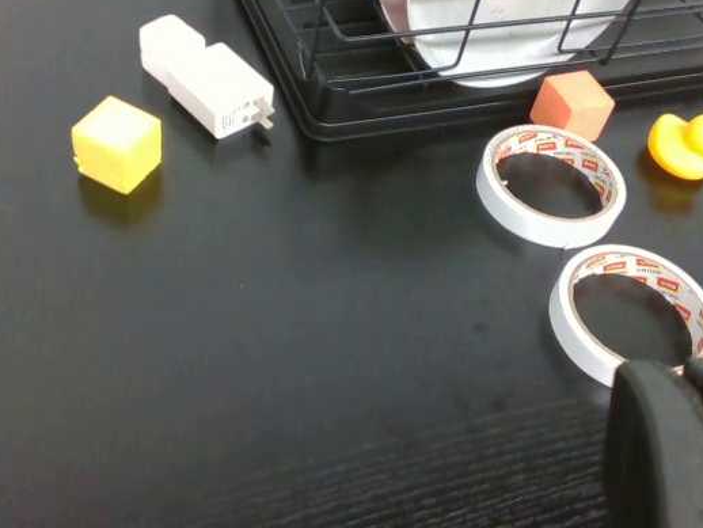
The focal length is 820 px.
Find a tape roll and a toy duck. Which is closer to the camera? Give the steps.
Tape roll: pixel (542, 228), depth ≈ 51.2 cm
Toy duck: pixel (687, 148), depth ≈ 57.3 cm
Compare the depths: 51.2 < 57.3
Closer: tape roll
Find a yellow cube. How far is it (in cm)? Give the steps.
Location: (117, 140)
Edges: (76, 124), (158, 165)
Span in the image = sqrt((158 - 76)^2 + (165 - 124)^2) = 92 px
Physical span ≈ 5.5 cm
Depth = focal length * physical span / span in the image = 820 * 5.5 / 92 = 49.0 cm
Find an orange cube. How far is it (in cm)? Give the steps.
Location: (572, 101)
Edges: (540, 90), (610, 113)
Span in the image = sqrt((610 - 540)^2 + (113 - 90)^2) = 74 px
Physical span ≈ 5.1 cm
Depth = focal length * physical span / span in the image = 820 * 5.1 / 74 = 56.5 cm
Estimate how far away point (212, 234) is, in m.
0.482
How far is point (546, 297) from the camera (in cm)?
48.7
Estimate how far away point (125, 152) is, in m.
0.472
